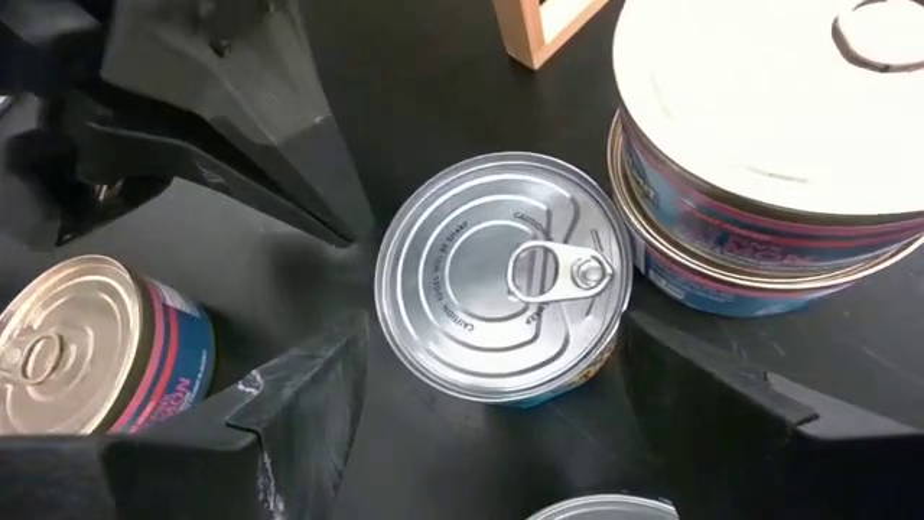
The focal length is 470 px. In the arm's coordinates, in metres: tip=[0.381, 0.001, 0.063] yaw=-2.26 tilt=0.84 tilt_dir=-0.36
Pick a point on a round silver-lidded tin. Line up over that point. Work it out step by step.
Round silver-lidded tin: at (534, 228)
Going straight down, the gripper lands at: (530, 358)
Gap right in the picture ≈ 0.004 m
Gap up in the picture ≈ 0.039 m
Picture right, in the arm's axes = (cos(yaw), sin(yaw)) = (cos(-2.26), sin(-2.26)) = (-0.636, -0.772)
Picture up, in the arm's axes = (-sin(yaw), cos(yaw)) = (0.772, -0.636)
Move = gap right × picture right + gap up × picture up = 0.004 × (-0.636, -0.772) + 0.039 × (0.772, -0.636) = (0.028, -0.028) m
Goal = tip + move = (0.381, 0.001) + (0.028, -0.028) = (0.409, -0.027) m
Distance to move = √(0.028² + (-0.028)²) = 0.040 m
Lined up before moving (within 0.02 m)? 0.040 ≥ 0.02, so no
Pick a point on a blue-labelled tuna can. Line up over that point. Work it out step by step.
Blue-labelled tuna can: at (726, 291)
Going straight down, the gripper lands at: (530, 358)
Gap right in the picture ≈ 0.056 m
Gap up in the picture ≈ 0.019 m
Picture right, in the arm's axes = (cos(yaw), sin(yaw)) = (cos(-2.26), sin(-2.26)) = (-0.636, -0.772)
Picture up, in the arm's axes = (-sin(yaw), cos(yaw)) = (0.772, -0.636)
Move = gap right × picture right + gap up × picture up = 0.056 × (-0.636, -0.772) + 0.019 × (0.772, -0.636) = (-0.021, -0.055) m
Goal = tip + move = (0.381, 0.001) + (-0.021, -0.055) = (0.360, -0.054) m
Distance to move = √((-0.021)² + (-0.055)²) = 0.059 m
Lined up before moving (within 0.02 m)? 0.059 ≥ 0.02, so no
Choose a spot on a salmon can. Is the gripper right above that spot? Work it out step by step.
Salmon can: at (107, 338)
Going straight down, the gripper lands at: (530, 358)
Gap right in the picture ≈ -0.165 m
Gap up in the picture ≈ 0.016 m
Picture right, in the arm's axes = (cos(yaw), sin(yaw)) = (cos(-2.26), sin(-2.26)) = (-0.636, -0.772)
Picture up, in the arm's axes = (-sin(yaw), cos(yaw)) = (0.772, -0.636)
Move = gap right × picture right + gap up × picture up = -0.165 × (-0.636, -0.772) + 0.016 × (0.772, -0.636) = (0.117, 0.117) m
Goal = tip + move = (0.381, 0.001) + (0.117, 0.117) = (0.498, 0.118) m
Distance to move = √(0.117² + 0.117²) = 0.165 m
Lined up (within 0.02 m)? 0.165 ≥ 0.02, so no
